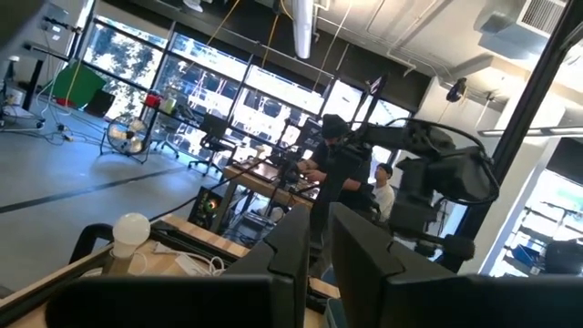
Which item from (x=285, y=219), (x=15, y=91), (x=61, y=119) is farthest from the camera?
(x=61, y=119)

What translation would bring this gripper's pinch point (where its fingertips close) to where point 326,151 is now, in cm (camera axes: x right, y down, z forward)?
(7.2, -5.7, 62.5)

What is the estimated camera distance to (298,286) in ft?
0.209

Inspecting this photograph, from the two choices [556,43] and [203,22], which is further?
[203,22]

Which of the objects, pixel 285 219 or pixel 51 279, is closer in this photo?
pixel 285 219

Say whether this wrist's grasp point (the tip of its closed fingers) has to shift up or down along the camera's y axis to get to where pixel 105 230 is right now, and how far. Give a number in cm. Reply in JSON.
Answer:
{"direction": "down", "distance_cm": 11.8}

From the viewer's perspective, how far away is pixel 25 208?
2.184 meters

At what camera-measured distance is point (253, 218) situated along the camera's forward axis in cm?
322.1

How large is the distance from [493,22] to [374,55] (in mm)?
2297

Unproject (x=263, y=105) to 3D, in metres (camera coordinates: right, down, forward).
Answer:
(-0.477, -0.991, 4.740)

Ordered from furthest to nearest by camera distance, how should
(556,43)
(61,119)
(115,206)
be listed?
(61,119) → (115,206) → (556,43)

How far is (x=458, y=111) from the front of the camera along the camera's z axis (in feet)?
14.576

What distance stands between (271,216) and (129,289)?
3.359m

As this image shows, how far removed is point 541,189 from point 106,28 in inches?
277.22

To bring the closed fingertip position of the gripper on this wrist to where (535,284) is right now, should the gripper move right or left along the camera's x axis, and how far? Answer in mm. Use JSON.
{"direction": "right", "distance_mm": 19}

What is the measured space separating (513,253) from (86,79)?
6.504 m

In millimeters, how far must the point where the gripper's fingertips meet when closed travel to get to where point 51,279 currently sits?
571

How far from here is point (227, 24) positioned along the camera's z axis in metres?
4.704

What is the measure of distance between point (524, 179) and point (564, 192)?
0.928 meters

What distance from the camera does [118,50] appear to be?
4.716m

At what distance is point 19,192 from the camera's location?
2346 mm

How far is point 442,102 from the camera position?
447.8 centimetres

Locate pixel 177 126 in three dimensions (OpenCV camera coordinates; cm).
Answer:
(-184.0, -64.6, 465.8)

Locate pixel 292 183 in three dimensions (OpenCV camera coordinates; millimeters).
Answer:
(-4, 119, 2130)

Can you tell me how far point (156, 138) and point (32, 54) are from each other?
5.791 feet

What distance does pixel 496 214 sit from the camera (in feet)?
12.519
